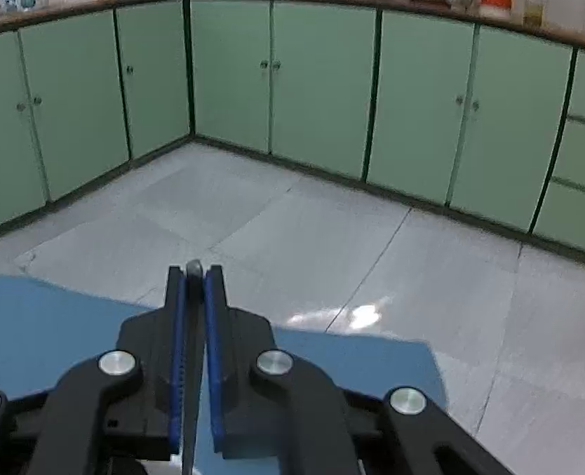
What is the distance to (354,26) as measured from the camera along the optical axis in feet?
4.739

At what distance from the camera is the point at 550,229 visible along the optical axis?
141.8cm

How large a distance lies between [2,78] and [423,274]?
153.5 cm

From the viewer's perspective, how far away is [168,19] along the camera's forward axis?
1694mm

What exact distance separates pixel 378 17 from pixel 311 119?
0.522m

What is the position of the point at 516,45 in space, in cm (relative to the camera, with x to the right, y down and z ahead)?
(77.7, -57.9, 118.6)

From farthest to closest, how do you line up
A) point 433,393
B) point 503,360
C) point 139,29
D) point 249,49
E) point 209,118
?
point 209,118 > point 249,49 > point 139,29 > point 503,360 > point 433,393

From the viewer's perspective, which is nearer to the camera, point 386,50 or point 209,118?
point 386,50

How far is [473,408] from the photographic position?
3.114ft

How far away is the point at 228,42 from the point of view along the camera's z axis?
5.719ft

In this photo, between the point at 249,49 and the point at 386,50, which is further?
the point at 249,49

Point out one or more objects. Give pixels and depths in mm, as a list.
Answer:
- dark countertop (423, 7): 1282 mm

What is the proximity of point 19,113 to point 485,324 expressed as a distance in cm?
166.1

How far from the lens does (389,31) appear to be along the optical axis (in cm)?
139.0

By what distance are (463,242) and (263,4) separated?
47.66 inches

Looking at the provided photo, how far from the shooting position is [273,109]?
1817mm

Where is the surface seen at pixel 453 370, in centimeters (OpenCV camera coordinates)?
(43.6, 35.3, 105.1)

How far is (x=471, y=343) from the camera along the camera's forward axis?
1126 millimetres
